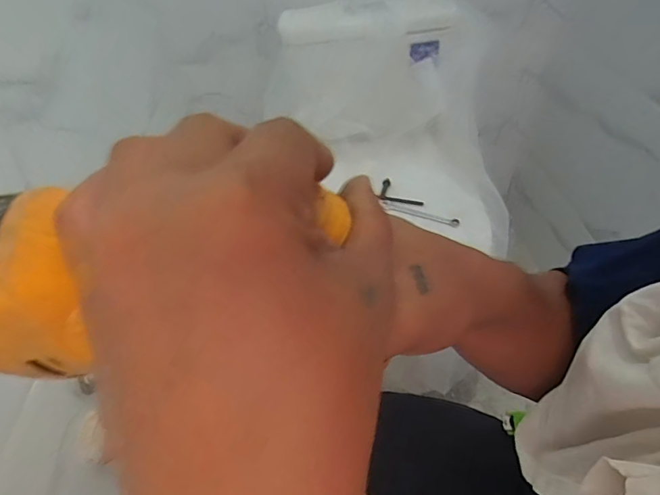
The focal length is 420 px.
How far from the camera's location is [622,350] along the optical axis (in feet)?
0.78

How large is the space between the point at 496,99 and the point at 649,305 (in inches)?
37.56

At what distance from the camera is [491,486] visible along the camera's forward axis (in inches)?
23.14

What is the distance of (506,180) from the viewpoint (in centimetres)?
124.5

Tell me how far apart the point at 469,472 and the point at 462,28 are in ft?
2.50

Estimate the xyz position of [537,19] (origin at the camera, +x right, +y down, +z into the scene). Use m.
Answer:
(0.421, -0.461, 0.860)

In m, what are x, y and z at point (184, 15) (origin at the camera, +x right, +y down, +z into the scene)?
(-0.306, -0.487, 0.892)

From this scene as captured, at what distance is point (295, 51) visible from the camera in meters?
0.84

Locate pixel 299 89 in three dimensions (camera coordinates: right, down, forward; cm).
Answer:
(-7.0, -36.0, 96.7)

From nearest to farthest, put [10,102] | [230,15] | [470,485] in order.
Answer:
[10,102], [470,485], [230,15]

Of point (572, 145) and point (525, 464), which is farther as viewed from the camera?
point (572, 145)

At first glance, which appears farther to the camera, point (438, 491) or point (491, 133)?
point (491, 133)

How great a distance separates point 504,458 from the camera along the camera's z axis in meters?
0.59

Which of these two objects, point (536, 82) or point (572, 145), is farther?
point (572, 145)

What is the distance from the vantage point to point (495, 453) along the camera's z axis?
599 mm

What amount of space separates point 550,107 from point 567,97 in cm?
4.4

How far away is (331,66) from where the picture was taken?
0.86m

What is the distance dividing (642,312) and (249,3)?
90.7 centimetres

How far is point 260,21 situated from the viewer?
2.941 feet

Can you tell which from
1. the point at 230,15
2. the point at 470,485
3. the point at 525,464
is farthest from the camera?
the point at 230,15

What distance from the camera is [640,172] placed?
80.2cm

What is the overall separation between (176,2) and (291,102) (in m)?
0.31

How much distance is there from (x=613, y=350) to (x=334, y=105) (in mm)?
853
